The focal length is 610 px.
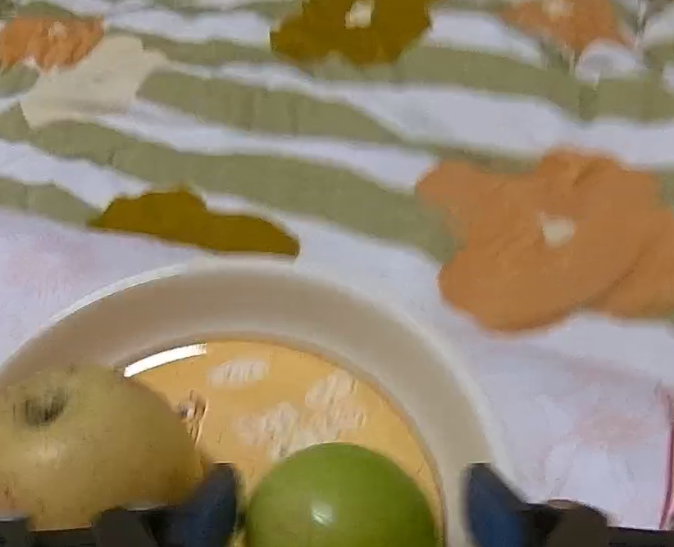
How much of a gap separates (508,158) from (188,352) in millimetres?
474

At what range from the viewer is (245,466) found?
0.664ft

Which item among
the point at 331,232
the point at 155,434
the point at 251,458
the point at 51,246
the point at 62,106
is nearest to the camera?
the point at 155,434

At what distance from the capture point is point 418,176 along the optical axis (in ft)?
1.981

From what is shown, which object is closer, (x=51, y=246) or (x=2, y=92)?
(x=51, y=246)

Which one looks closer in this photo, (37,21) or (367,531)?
(367,531)

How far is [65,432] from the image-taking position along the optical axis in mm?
146

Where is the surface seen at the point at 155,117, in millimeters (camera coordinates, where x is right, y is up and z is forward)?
(-237, 208, 763)

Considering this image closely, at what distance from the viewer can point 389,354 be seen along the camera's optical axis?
21.1 centimetres

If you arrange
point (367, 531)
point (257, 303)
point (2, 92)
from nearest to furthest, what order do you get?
point (367, 531) → point (257, 303) → point (2, 92)

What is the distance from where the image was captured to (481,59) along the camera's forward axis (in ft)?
2.237

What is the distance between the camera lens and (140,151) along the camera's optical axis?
2.404 feet

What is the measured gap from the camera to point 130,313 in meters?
0.235

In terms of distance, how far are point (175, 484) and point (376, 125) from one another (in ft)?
1.879

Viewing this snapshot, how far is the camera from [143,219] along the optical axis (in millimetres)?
626

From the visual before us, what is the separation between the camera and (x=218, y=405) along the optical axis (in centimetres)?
22.2

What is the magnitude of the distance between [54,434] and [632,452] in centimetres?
18.9

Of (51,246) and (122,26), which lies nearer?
(51,246)

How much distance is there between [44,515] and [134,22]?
1.016 meters

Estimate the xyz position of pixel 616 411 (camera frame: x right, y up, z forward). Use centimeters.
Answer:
(10.7, -5.1, 21.2)

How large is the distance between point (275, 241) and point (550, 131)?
31.8 cm

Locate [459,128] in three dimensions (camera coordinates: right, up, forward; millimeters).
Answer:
(133, 161, 652)

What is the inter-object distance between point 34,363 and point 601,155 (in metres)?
0.569
